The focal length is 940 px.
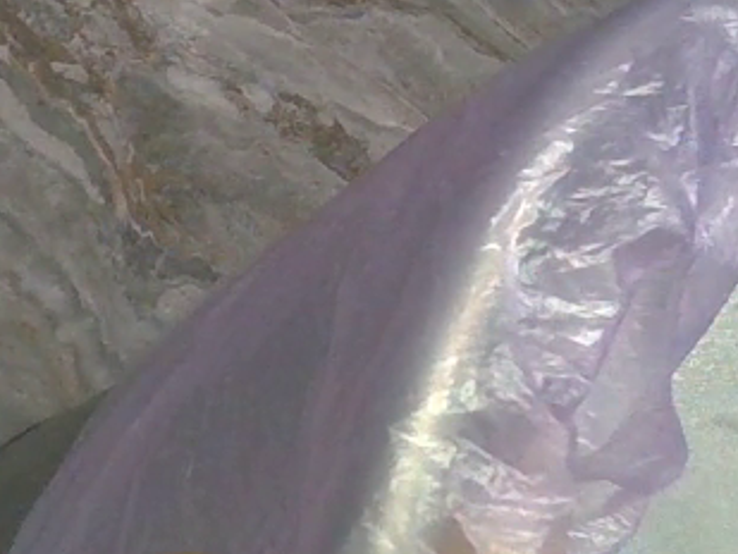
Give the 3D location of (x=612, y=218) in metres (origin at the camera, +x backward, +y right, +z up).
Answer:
(-0.089, 0.022, 0.005)

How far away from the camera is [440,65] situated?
0.530 meters

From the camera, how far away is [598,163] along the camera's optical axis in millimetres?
91

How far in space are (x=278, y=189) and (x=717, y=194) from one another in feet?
1.091

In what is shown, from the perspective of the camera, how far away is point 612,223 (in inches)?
3.52

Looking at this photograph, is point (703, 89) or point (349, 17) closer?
point (703, 89)

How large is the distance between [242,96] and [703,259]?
350 millimetres

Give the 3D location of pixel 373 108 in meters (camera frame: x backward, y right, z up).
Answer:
(-0.486, 0.002, 0.087)

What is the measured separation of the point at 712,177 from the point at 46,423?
27.4cm

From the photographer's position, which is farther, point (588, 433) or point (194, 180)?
point (194, 180)

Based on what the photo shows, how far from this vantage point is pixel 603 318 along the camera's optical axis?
8.6 cm

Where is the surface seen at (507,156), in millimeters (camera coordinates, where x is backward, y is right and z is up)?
(-86, 12, 11)

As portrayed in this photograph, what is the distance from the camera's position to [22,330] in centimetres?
33.8

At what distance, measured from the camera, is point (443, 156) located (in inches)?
3.67

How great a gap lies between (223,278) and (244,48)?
11.7 cm

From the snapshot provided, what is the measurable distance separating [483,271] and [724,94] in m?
0.051

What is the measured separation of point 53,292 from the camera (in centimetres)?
35.0

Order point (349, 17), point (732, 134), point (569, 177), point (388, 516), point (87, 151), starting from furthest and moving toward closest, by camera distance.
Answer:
point (349, 17) → point (87, 151) → point (732, 134) → point (569, 177) → point (388, 516)

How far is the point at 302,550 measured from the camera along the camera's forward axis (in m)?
0.067

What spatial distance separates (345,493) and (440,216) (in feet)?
0.091

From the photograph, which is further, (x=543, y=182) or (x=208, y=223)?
(x=208, y=223)

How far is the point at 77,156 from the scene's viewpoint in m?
0.372

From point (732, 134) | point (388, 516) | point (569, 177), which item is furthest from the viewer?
point (732, 134)
